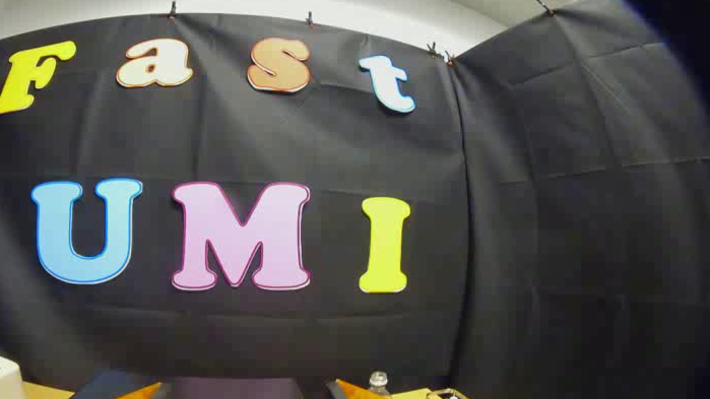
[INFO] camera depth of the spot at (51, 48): 70.8 cm.
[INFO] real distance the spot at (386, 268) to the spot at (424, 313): 22.7 cm.
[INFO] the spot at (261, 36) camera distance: 103.9 cm.
